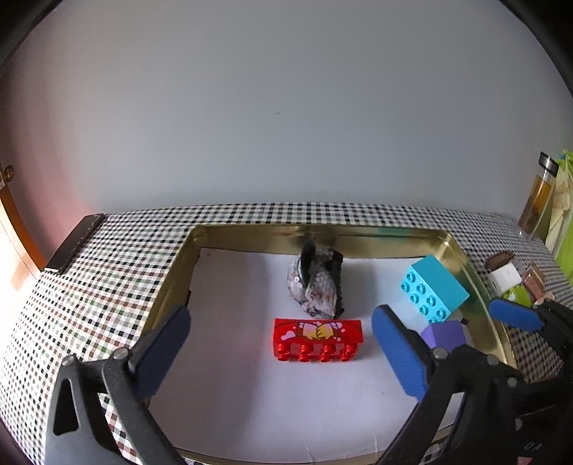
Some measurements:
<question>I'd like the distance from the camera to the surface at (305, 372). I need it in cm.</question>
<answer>Approx. 14.0cm.</answer>
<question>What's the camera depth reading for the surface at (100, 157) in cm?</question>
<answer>Approx. 27.9cm.</answer>
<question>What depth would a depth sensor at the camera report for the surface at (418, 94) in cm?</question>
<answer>Approx. 21.6cm.</answer>
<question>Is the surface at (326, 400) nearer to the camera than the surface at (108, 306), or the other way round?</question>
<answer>The surface at (326, 400).</answer>
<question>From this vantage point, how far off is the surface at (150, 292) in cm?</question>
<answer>Approx. 20.2cm.</answer>
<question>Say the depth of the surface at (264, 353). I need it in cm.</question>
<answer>Approx. 15.2cm.</answer>
